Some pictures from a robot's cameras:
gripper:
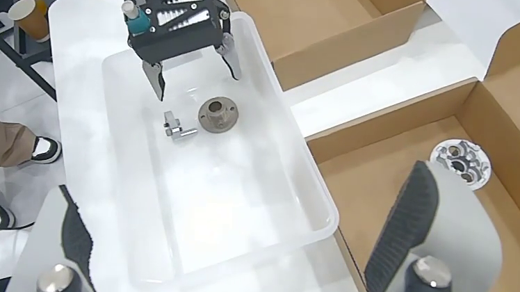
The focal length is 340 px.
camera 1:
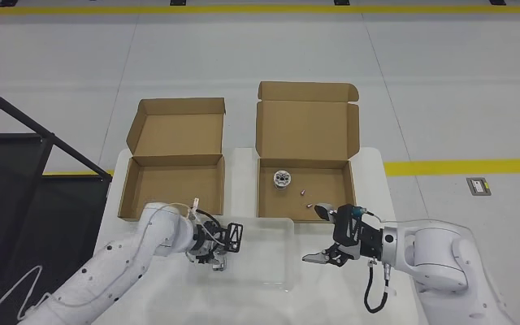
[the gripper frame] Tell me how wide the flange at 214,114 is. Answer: I'd put it at 5.4cm.
